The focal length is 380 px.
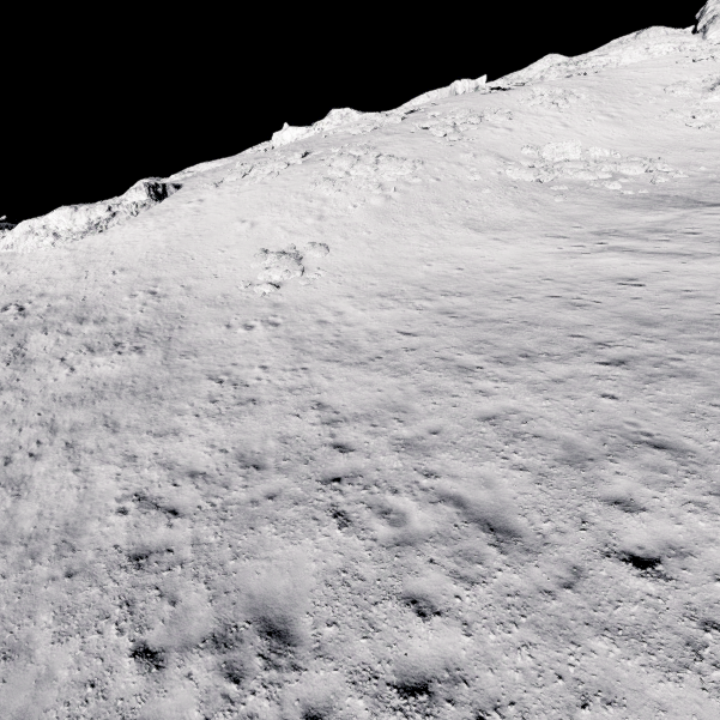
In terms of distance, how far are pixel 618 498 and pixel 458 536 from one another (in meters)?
3.06

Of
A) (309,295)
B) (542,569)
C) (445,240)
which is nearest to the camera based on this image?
(542,569)

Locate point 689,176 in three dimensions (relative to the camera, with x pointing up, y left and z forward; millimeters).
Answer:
(11224, -20119, 23717)

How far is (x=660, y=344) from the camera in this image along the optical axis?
10.9 metres

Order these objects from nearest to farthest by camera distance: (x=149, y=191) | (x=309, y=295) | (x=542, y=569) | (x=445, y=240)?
(x=542, y=569), (x=309, y=295), (x=445, y=240), (x=149, y=191)

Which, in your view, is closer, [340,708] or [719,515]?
[340,708]

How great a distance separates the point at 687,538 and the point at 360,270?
1623cm

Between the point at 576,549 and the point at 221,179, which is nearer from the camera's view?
the point at 576,549

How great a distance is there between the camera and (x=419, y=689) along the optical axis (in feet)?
17.0

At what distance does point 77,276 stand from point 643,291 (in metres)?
30.2

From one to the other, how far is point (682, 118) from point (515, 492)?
130 ft

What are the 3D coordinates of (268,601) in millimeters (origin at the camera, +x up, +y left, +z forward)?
(-4122, 1562, 6512)

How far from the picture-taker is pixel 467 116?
33.3 m

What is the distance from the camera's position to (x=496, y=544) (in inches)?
266

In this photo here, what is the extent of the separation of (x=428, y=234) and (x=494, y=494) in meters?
17.0

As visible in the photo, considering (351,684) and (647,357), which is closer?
(351,684)

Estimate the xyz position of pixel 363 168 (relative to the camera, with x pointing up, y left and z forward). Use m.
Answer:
(13.92, -0.22, 27.83)

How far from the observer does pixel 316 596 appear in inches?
255

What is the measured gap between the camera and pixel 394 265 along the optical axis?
1958 cm

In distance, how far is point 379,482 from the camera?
842 cm

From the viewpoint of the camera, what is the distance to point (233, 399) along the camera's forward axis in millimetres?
12253

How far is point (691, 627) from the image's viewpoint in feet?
17.5

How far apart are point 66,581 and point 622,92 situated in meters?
50.8
